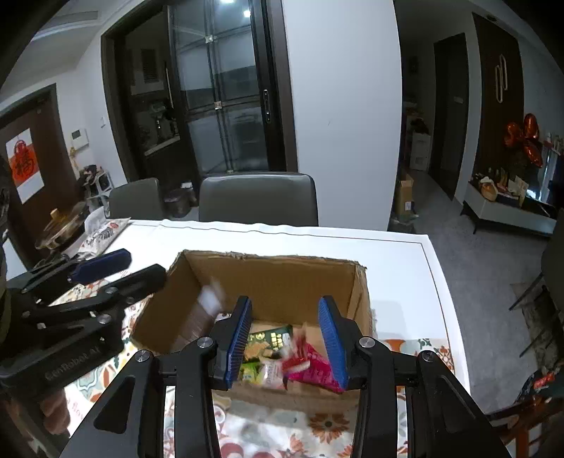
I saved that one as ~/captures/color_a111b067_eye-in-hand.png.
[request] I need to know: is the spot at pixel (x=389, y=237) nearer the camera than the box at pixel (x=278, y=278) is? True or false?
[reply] false
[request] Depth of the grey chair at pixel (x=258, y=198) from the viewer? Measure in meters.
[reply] approximately 0.611 meters
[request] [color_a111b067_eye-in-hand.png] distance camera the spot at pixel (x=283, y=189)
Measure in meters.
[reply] approximately 0.588 meters
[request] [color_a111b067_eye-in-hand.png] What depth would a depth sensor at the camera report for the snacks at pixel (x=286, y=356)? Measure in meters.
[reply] approximately 0.277 meters
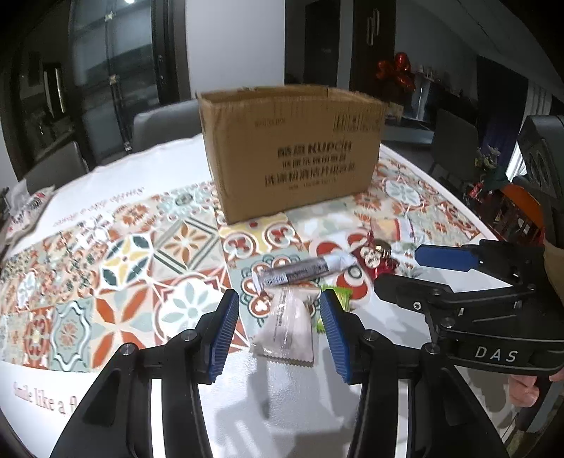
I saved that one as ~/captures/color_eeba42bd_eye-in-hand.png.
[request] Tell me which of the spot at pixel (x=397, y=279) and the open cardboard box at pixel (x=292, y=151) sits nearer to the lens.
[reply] the spot at pixel (x=397, y=279)
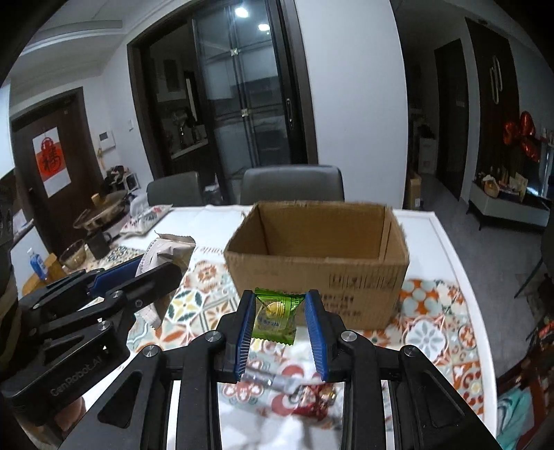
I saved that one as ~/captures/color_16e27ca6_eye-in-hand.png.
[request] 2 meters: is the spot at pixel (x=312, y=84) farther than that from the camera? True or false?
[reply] false
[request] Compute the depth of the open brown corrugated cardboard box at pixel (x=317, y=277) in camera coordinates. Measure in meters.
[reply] approximately 0.247 meters
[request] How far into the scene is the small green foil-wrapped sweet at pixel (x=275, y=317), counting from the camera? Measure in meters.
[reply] approximately 0.130 meters
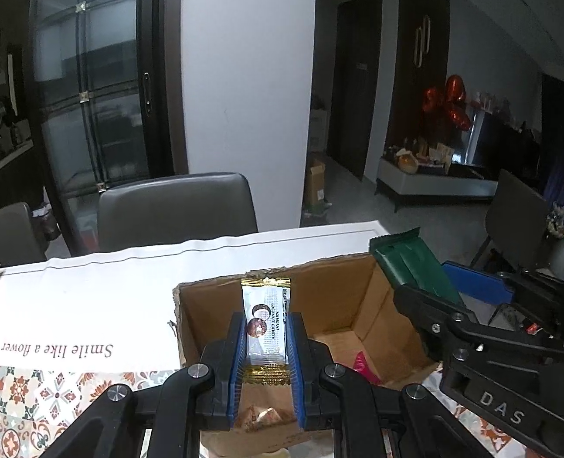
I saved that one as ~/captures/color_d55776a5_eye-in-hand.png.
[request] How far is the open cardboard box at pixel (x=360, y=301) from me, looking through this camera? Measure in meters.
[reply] approximately 0.343 meters
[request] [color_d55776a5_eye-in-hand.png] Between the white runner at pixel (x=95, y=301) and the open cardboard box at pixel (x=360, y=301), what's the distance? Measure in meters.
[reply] approximately 0.447 meters
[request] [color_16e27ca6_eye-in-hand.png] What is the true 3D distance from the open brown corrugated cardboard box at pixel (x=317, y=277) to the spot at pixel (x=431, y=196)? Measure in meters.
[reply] approximately 2.694 meters
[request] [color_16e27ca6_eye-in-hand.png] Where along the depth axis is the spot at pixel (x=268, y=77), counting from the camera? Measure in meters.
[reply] approximately 1.151 meters
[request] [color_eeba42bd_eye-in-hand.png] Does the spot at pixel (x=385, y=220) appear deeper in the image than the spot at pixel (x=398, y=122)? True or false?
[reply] false
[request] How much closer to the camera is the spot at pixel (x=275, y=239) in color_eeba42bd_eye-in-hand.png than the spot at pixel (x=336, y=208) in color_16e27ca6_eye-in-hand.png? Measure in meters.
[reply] 0.084 meters
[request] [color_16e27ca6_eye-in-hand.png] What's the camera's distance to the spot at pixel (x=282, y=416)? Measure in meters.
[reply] approximately 0.209 meters
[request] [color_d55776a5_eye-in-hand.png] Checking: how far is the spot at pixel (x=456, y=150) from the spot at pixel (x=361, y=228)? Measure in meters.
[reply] approximately 2.722 meters
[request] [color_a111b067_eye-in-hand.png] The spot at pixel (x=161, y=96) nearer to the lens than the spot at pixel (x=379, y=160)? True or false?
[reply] false
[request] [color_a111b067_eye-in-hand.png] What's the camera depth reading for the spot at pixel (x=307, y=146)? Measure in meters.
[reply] approximately 1.149 meters
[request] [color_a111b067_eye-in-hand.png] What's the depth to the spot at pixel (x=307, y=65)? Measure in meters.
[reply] approximately 0.843 meters
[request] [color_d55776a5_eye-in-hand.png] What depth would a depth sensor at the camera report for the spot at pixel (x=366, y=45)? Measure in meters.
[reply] approximately 2.228 meters
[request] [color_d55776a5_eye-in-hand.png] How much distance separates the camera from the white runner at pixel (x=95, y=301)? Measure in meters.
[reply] approximately 0.384 meters
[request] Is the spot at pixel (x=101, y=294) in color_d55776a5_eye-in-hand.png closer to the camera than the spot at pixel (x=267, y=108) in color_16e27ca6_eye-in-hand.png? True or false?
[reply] true
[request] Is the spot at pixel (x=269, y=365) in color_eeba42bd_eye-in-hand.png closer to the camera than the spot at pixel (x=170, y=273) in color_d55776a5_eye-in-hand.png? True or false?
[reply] true
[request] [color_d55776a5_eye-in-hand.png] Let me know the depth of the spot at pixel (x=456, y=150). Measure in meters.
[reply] approximately 2.472 meters
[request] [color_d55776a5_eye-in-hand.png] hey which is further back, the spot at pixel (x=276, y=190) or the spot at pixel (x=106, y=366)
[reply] the spot at pixel (x=276, y=190)
